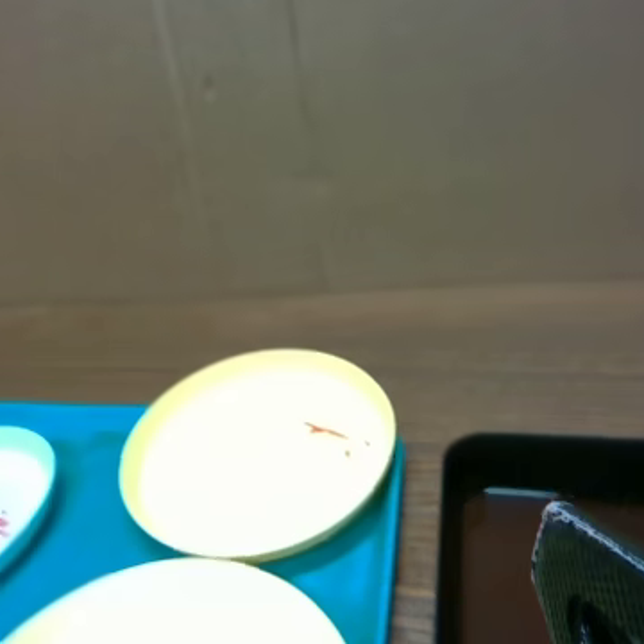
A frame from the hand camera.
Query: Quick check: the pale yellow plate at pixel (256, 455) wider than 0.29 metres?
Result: No.
